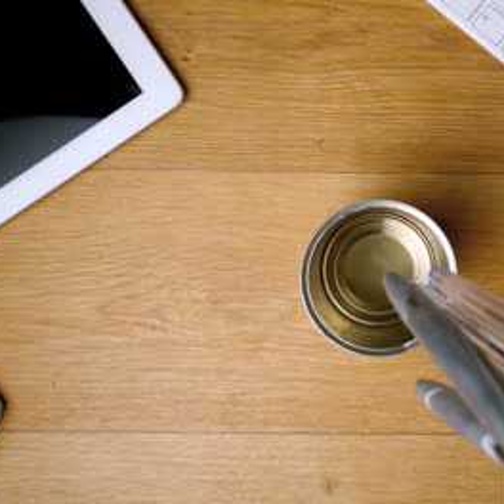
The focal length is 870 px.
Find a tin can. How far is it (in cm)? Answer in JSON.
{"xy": [363, 272], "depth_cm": 45.7}
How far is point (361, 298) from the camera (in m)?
0.456
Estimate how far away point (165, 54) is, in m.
0.481
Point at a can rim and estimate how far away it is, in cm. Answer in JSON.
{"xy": [315, 245], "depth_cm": 43.4}
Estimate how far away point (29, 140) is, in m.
0.464
